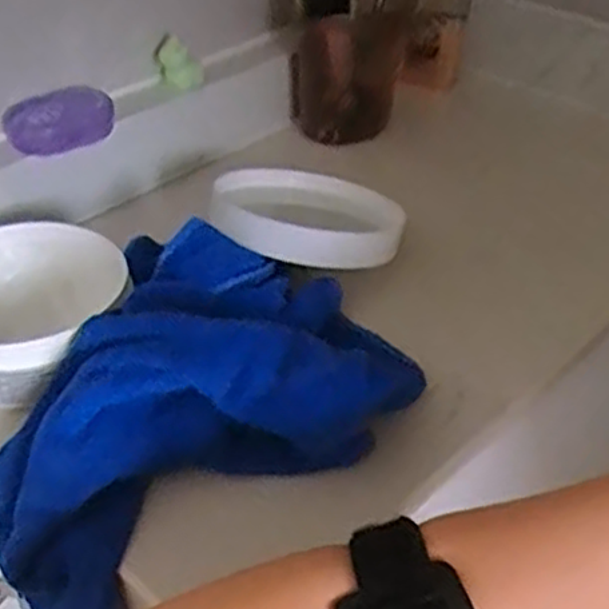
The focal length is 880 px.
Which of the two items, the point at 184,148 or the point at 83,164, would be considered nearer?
the point at 83,164

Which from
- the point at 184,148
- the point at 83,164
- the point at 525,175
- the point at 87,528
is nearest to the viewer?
the point at 87,528

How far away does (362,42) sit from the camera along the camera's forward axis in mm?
581

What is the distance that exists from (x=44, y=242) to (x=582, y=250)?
0.302m

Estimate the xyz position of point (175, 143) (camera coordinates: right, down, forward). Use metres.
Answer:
(-0.079, -0.098, 0.542)

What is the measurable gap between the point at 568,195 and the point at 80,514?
0.391 m

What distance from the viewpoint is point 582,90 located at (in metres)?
0.628

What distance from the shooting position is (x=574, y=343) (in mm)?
442

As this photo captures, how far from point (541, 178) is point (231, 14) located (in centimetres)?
23.4

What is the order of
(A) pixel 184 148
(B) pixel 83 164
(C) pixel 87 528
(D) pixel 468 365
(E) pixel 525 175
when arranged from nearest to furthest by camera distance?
1. (C) pixel 87 528
2. (D) pixel 468 365
3. (B) pixel 83 164
4. (A) pixel 184 148
5. (E) pixel 525 175

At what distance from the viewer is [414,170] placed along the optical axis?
22.85 inches

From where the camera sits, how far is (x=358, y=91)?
59.4 centimetres

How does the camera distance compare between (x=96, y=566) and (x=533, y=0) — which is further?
(x=533, y=0)

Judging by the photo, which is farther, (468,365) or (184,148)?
(184,148)

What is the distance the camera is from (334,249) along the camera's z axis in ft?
1.436

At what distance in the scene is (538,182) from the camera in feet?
1.982

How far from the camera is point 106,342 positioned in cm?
35.8

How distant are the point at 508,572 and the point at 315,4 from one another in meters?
0.407

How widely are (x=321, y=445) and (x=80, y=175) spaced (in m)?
0.231

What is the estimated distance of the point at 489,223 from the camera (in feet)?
1.738

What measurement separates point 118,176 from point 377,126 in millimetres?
191

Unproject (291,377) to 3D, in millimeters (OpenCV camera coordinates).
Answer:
(-5, 29, 352)

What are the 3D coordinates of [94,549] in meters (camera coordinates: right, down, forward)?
(-0.083, 0.097, 0.339)
